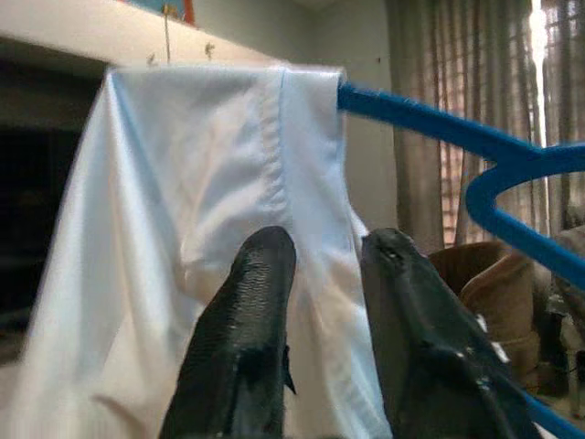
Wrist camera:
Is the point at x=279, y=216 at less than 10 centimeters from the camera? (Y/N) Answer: N.
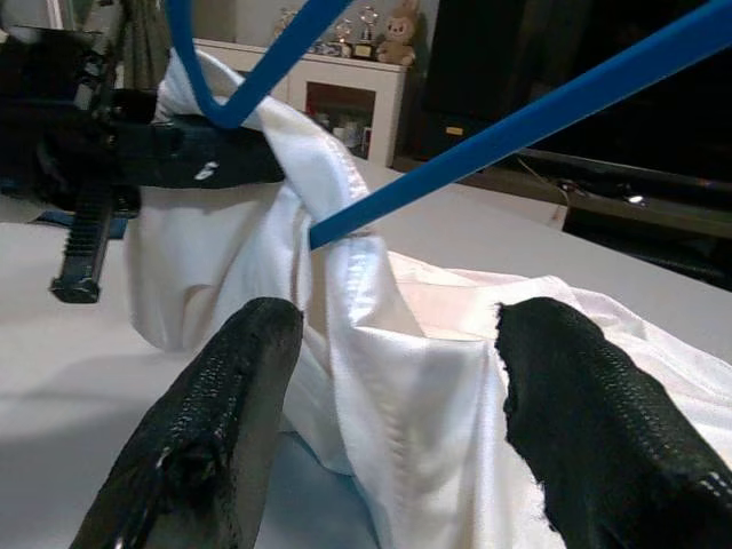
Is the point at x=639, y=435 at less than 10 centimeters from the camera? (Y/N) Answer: Y.
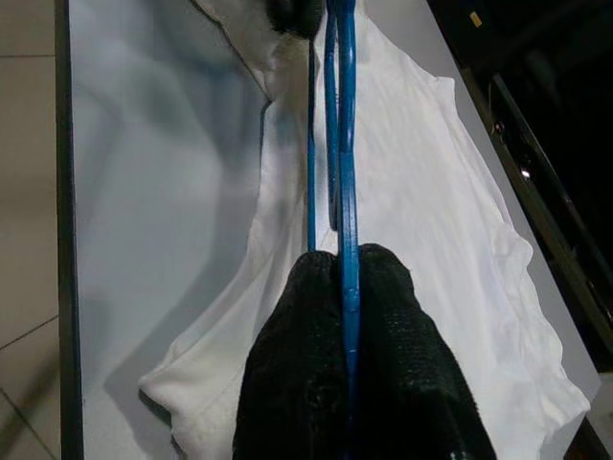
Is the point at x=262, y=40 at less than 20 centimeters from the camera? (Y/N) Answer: N.
